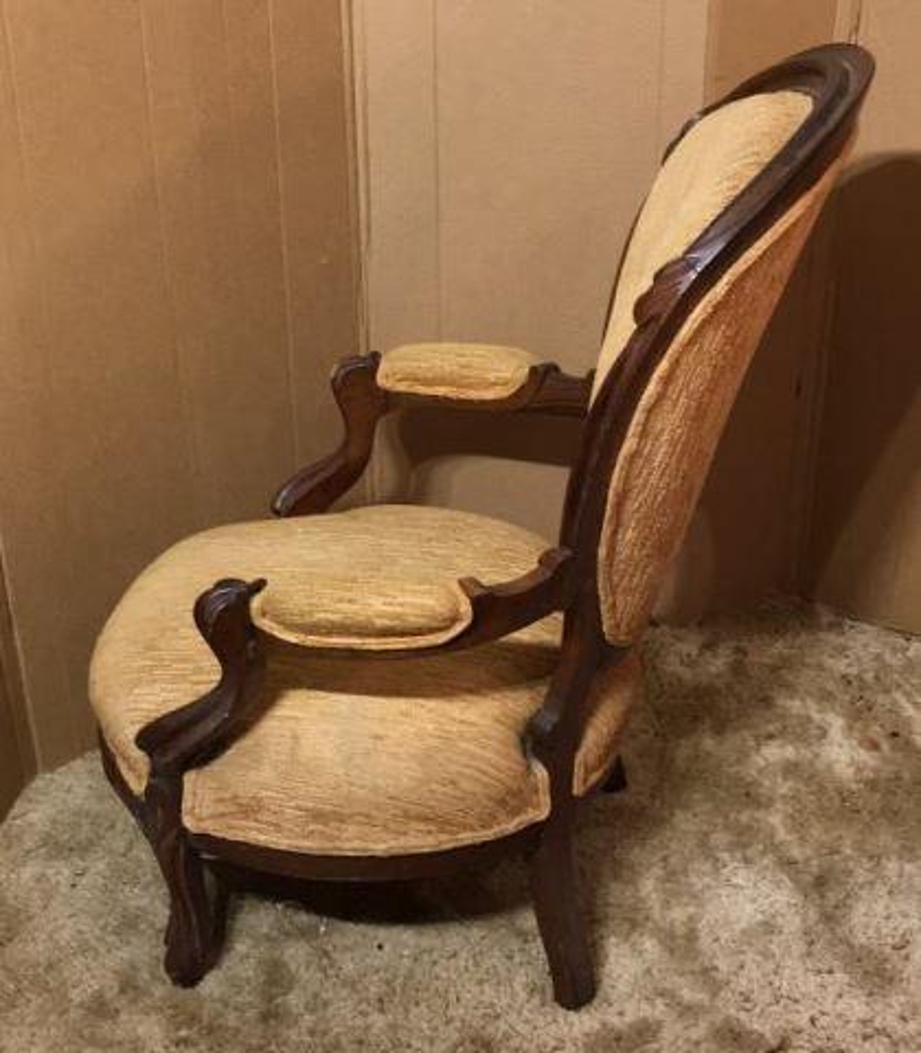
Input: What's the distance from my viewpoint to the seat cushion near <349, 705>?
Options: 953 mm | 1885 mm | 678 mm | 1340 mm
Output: 1885 mm
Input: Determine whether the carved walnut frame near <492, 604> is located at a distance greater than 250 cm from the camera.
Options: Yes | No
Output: No
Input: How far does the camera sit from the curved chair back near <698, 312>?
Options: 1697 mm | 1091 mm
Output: 1697 mm
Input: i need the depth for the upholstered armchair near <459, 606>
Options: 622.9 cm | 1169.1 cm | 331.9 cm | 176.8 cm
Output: 176.8 cm
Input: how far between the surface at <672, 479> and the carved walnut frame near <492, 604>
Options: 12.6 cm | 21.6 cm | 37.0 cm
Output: 21.6 cm
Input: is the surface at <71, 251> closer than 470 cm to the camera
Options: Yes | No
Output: Yes
